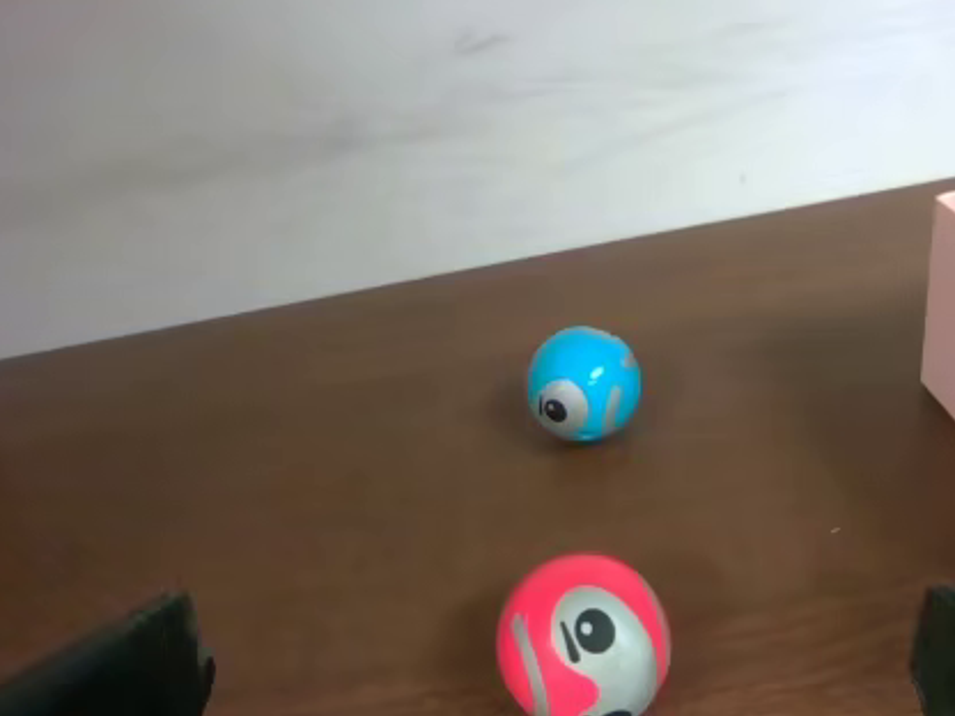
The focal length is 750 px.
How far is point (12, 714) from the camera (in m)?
0.064
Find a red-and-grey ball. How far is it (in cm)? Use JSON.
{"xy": [581, 641], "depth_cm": 22.7}
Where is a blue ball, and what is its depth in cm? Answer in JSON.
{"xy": [581, 370], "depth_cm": 36.9}
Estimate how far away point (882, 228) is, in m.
0.551
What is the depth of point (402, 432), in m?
0.439
